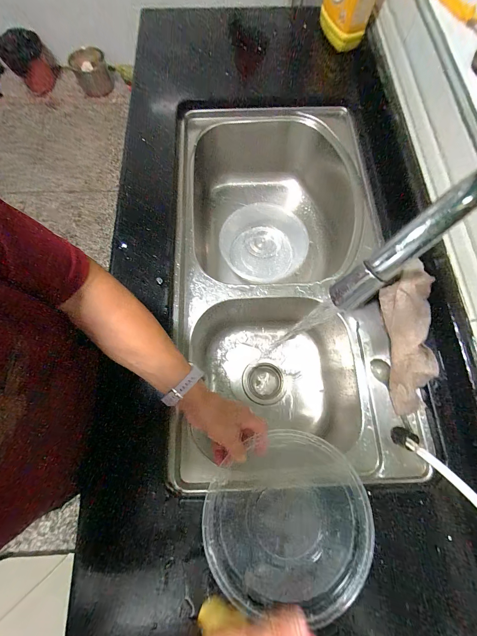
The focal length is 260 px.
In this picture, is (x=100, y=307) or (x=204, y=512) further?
(x=204, y=512)

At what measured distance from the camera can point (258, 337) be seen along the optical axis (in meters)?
0.644

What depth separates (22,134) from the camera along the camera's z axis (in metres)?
1.471

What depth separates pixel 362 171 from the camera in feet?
2.420

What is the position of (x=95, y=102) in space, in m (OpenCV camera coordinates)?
(-0.835, -1.256, 1.490)

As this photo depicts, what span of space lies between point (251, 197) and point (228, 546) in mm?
815

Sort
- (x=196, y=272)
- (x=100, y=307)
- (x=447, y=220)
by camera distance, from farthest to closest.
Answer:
1. (x=196, y=272)
2. (x=100, y=307)
3. (x=447, y=220)

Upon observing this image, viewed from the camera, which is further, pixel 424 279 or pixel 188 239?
pixel 188 239

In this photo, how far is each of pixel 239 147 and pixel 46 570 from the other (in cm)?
148.1

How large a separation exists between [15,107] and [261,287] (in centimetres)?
201.9

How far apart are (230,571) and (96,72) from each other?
2268mm

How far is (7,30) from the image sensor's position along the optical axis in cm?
144.9

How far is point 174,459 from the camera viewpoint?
413 mm

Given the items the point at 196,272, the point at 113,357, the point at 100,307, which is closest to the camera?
the point at 100,307

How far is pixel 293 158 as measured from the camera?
767 millimetres

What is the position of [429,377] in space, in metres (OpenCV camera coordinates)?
(0.297, 0.093, 0.398)

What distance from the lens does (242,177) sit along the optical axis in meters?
0.760

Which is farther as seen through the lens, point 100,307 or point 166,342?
point 166,342

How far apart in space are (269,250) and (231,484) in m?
0.568

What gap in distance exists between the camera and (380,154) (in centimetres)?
66.9

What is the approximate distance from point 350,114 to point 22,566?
1.647m

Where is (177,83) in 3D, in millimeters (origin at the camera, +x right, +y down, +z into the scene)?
(-168, -647, 705)

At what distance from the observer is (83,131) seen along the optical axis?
1.486m
